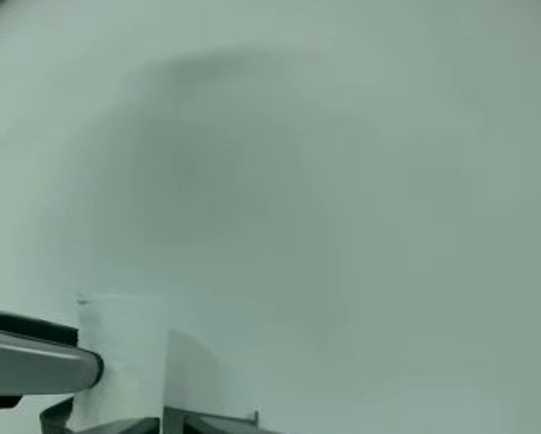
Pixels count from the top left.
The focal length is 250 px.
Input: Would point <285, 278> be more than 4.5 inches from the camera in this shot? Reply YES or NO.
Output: YES
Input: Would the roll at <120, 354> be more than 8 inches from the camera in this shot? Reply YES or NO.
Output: NO
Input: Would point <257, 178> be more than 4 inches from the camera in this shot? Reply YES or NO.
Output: YES
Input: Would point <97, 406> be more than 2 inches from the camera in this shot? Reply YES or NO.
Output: YES
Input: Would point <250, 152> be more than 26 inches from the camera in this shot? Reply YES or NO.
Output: NO
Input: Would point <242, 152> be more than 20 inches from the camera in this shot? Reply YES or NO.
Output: NO
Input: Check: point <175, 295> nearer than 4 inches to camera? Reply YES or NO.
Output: NO
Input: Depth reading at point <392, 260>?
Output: About 9.6 inches.
